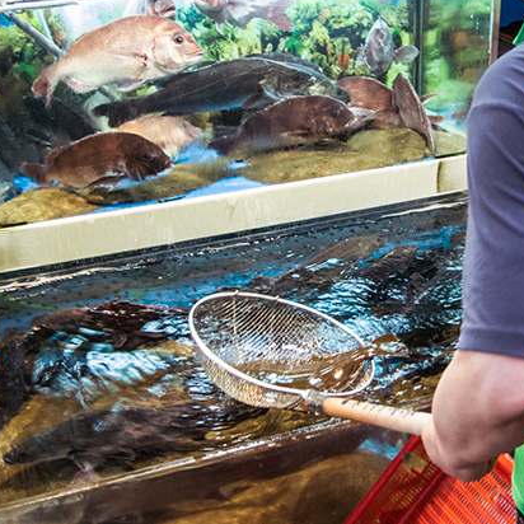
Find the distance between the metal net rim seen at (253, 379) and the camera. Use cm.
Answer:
approximately 147 centimeters
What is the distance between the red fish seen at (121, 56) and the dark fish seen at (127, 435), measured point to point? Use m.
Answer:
approximately 0.70 meters
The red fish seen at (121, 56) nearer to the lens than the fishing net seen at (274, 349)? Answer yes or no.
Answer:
no
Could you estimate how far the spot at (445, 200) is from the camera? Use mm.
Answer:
approximately 2259 millimeters
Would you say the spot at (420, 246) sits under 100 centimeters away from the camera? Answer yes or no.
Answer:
no
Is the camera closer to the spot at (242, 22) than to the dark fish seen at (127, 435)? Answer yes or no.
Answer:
no
